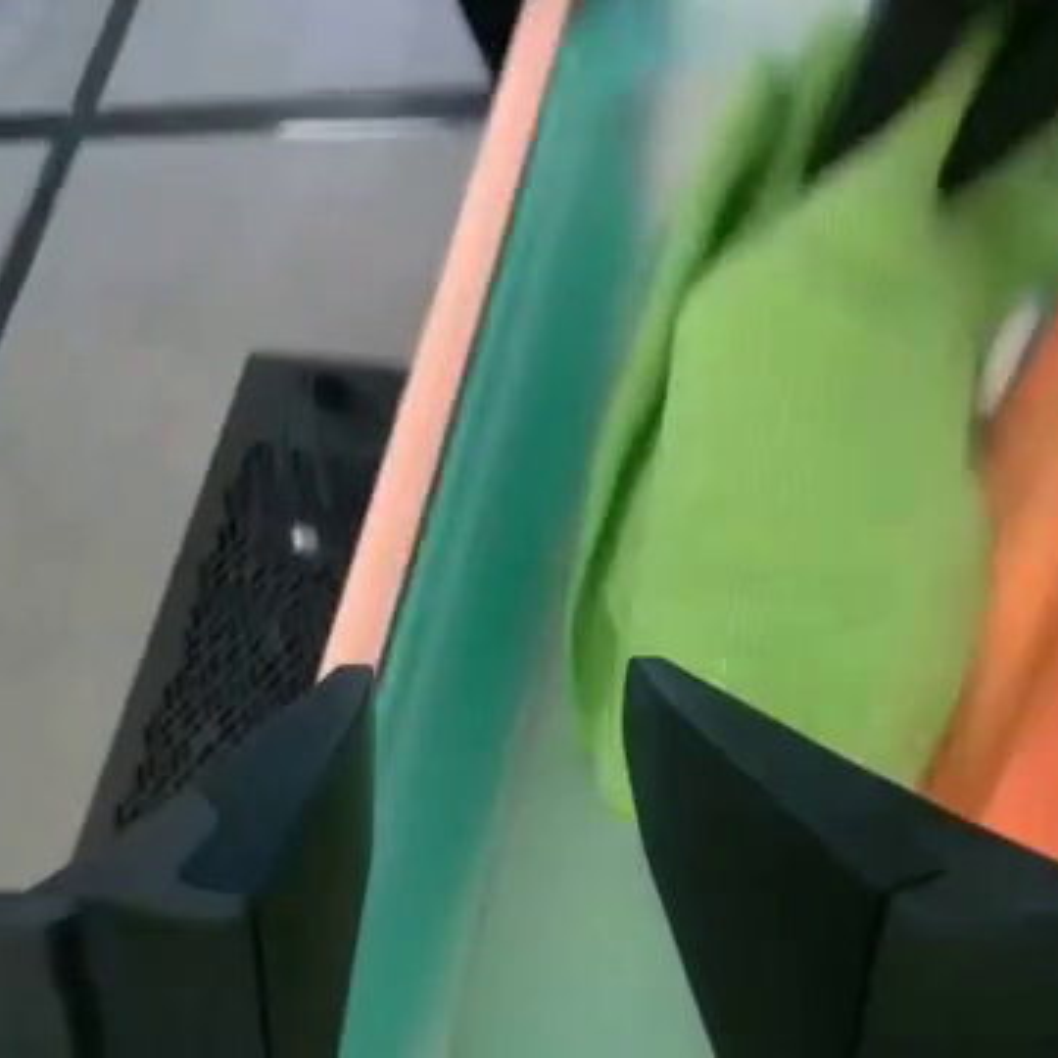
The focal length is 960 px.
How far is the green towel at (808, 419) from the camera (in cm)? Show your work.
True span ~ 7.1 cm
Edge pixels: (625, 370), (974, 465)
Span in the image = sqrt((974 - 625)**2 + (465 - 370)**2) = 362 px
Depth = focal length * true span / span in the image = 960 * 7.1 / 362 = 18.8 cm
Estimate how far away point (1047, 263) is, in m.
0.19
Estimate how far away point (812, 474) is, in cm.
18.0
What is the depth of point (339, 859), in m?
0.08
